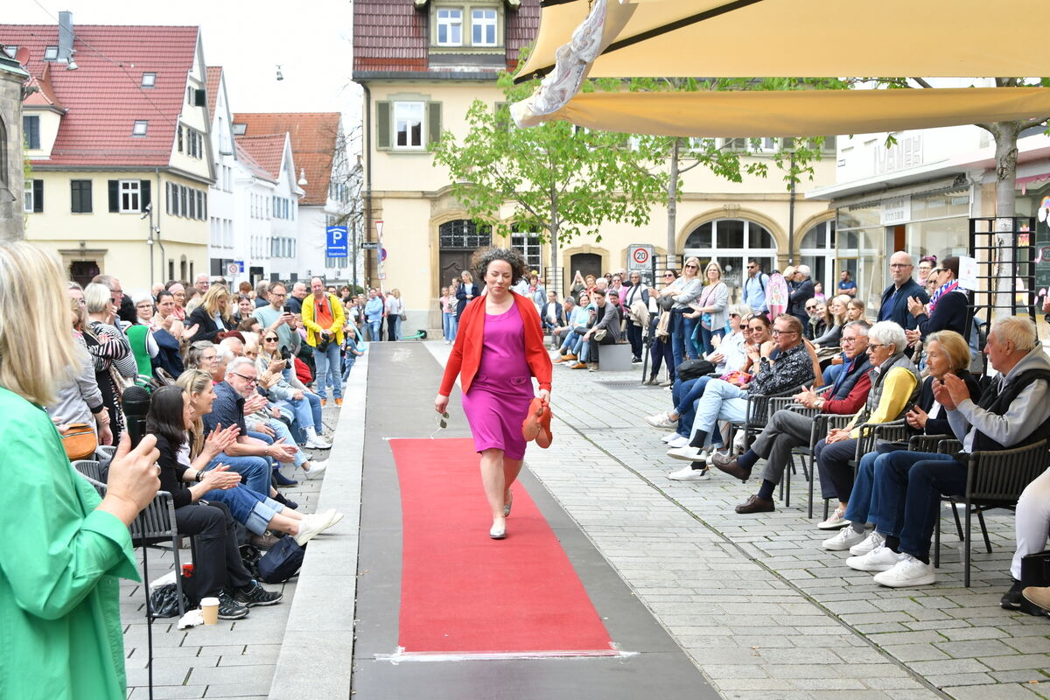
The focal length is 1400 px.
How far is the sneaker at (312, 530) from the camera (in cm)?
793.0
